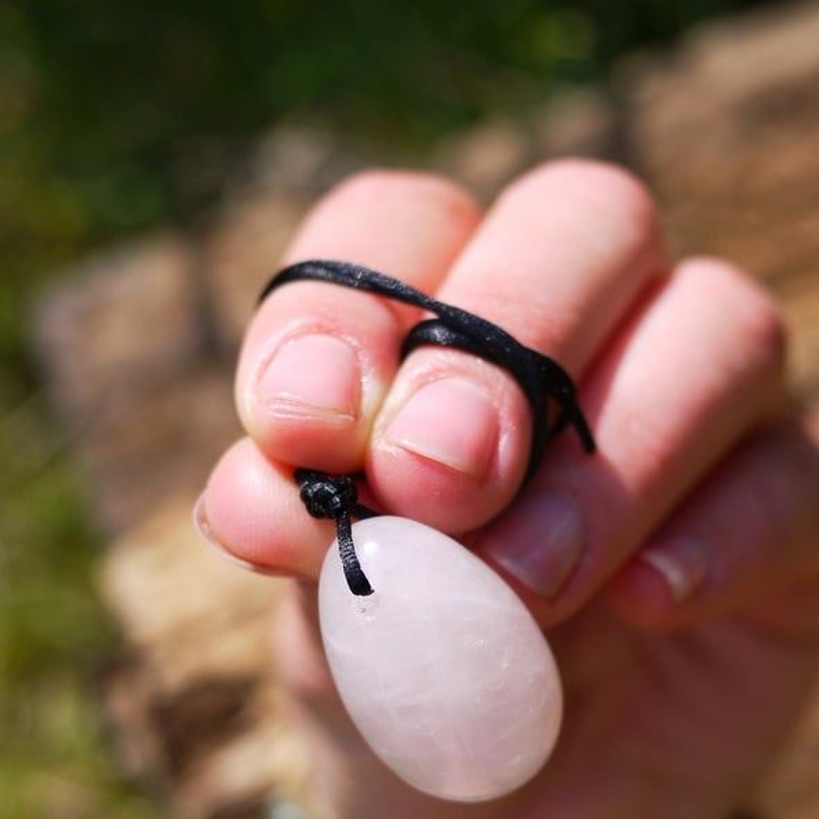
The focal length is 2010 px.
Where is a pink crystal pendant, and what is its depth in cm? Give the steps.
Pixel: (439, 662)
Opposite edges: (356, 524), (516, 786)
Apparent span = √((516 - 356)² + (786 - 524)²) = 307 px
Actual span ≈ 3.2 cm
Depth = focal length · actual span / apparent span = 2010 · 3.2 / 307 = 21.0 cm
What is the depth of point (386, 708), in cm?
21.1
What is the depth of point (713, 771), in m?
0.29
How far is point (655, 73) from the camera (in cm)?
38.4
